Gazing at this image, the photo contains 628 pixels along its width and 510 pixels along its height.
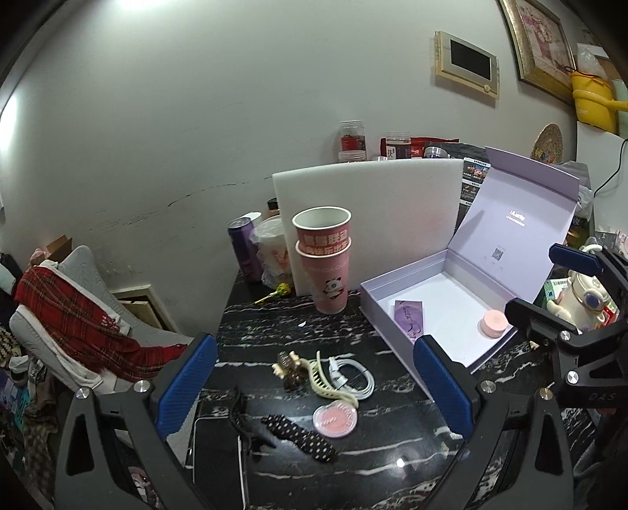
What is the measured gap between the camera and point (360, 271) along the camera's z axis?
457 mm

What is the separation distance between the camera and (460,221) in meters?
0.46

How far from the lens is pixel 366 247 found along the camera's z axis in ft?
1.42

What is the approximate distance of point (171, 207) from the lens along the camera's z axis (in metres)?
0.62

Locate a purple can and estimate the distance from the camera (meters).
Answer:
(245, 251), 0.496 meters

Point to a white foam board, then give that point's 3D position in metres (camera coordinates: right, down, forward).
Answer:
(373, 212), at (0.103, -0.092, 0.399)

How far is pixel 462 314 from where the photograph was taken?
0.37 m

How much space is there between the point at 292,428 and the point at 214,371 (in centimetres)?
17.8

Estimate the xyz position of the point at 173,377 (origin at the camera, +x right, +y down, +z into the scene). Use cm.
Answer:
(-5.1, 4.1, 7.0)

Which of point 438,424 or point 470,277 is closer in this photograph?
point 438,424

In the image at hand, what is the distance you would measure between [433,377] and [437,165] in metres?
0.38

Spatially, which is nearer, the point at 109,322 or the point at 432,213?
the point at 432,213

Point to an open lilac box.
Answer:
(451, 337)

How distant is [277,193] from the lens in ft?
1.27

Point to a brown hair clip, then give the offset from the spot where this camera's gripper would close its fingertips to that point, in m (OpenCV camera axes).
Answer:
(289, 367), offset (-0.033, 0.106, 0.181)

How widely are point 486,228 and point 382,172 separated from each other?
0.24 m

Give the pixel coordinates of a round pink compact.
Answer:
[493,323]

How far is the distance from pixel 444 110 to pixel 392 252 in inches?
17.93

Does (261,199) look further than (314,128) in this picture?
Yes

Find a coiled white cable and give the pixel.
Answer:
[353, 377]

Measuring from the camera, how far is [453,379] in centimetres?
7.1

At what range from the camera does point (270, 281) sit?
0.51 meters

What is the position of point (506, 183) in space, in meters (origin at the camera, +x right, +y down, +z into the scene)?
(0.396, -0.169, 0.354)
